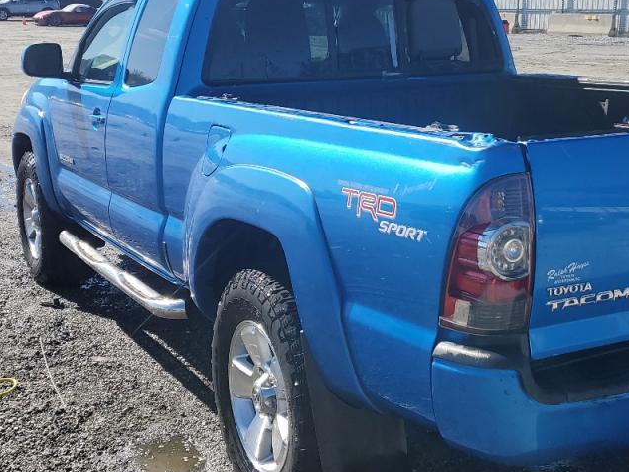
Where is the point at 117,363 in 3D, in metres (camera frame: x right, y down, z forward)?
(-1.03, 0.67, 5.25)

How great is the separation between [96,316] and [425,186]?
12.7ft

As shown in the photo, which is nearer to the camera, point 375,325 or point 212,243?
point 375,325

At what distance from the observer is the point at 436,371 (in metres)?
2.60

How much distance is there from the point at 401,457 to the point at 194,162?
1469mm

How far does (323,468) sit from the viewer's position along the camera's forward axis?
324 cm

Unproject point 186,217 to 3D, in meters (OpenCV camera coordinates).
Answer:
(-0.51, -0.08, 3.90)

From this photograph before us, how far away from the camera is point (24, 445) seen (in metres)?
4.34

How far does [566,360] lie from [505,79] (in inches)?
113

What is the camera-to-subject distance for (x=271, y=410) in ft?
11.8

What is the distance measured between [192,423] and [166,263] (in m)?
0.74

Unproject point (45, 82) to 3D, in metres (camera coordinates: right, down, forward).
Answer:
(-1.70, -0.98, 6.29)

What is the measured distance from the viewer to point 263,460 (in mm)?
3635

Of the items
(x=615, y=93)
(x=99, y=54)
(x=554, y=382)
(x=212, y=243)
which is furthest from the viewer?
(x=99, y=54)

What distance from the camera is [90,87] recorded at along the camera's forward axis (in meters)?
5.31

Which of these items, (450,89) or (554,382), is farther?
(450,89)

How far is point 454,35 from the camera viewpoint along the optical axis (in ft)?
16.8

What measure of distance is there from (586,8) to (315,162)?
4386 cm

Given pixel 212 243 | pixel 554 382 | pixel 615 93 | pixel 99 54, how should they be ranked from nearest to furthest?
1. pixel 554 382
2. pixel 212 243
3. pixel 615 93
4. pixel 99 54

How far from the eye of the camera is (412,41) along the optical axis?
4923 mm

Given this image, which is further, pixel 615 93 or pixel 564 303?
pixel 615 93

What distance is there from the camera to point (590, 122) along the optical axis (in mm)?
4794

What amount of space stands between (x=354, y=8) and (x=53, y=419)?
7.94ft
